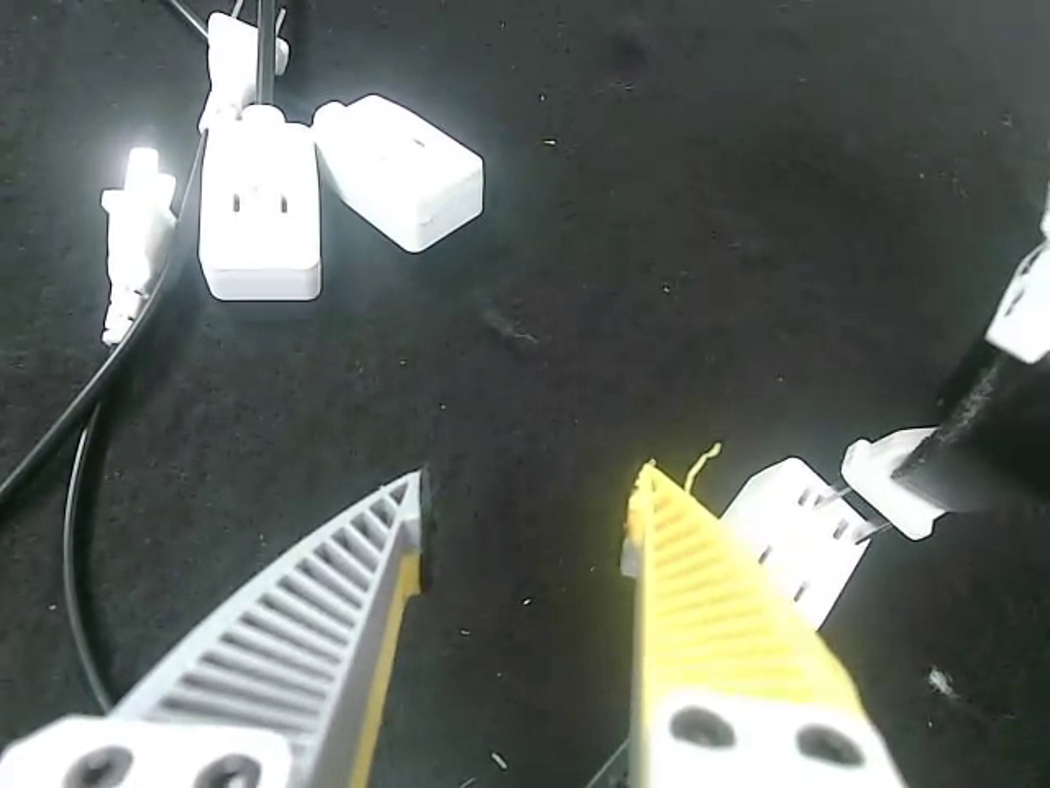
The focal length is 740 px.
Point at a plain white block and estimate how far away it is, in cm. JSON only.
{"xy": [402, 173], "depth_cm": 21.6}
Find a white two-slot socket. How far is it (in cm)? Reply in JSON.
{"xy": [260, 197], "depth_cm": 21.0}
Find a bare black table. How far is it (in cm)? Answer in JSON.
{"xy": [657, 247], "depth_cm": 25.2}
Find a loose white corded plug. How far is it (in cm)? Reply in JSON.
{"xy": [136, 197], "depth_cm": 20.3}
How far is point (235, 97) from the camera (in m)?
0.239
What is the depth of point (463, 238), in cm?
24.1
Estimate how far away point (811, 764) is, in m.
0.070
